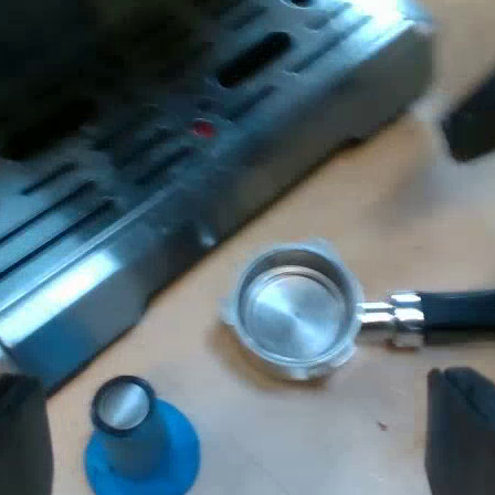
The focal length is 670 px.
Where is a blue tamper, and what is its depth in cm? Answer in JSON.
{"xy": [138, 444], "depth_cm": 25.0}
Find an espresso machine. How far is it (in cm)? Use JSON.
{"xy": [87, 249], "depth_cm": 29.9}
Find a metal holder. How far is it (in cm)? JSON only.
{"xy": [296, 312], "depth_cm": 32.3}
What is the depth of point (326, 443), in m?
0.310
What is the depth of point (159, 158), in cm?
32.7
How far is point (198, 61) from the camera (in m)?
0.363
